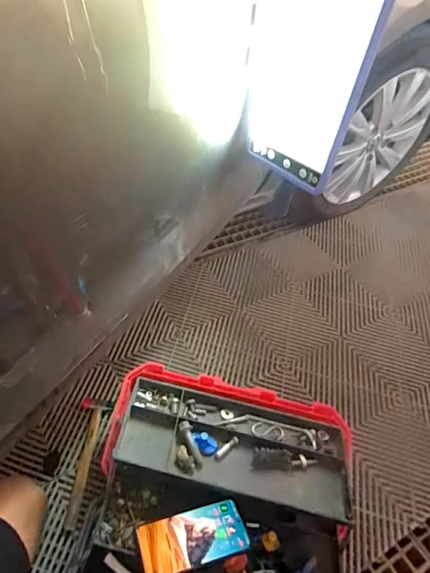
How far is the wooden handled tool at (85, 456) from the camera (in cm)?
79.7
